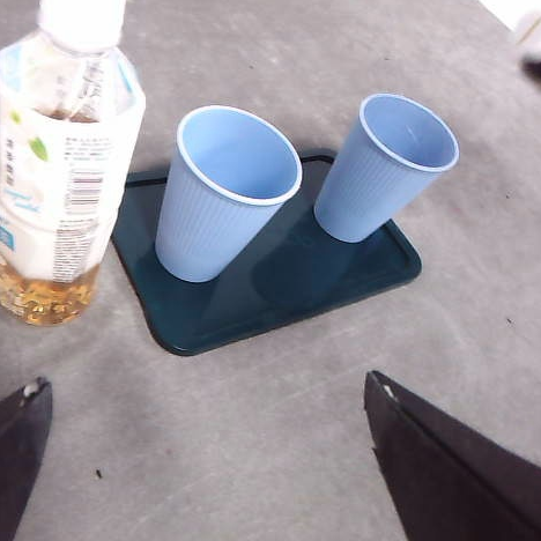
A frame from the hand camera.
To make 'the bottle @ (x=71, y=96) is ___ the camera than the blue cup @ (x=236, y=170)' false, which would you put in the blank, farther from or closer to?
farther from
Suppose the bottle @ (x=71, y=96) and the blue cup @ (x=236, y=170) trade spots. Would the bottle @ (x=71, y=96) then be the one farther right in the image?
yes
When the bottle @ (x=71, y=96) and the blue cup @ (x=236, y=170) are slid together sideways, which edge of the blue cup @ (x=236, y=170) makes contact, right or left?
left
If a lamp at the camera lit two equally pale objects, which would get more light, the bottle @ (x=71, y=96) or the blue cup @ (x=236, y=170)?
the bottle
